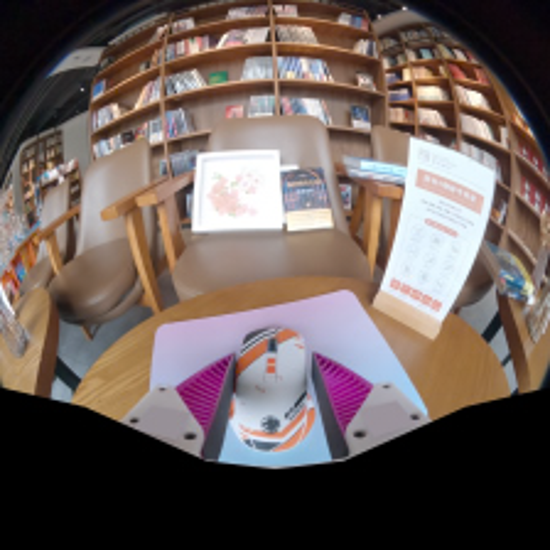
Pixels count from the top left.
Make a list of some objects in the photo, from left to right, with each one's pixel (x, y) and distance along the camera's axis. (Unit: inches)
1. brown leather chair: [212, 261], 20.6 in
2. white framed floral picture: [239, 190], 25.5 in
3. dark blue book: [305, 195], 25.7 in
4. pastel mouse pad: [335, 325], 9.3 in
5. dark blue book: [359, 114], 49.4 in
6. wooden sign holder: [389, 305], 9.7 in
7. white paper sign: [440, 232], 6.6 in

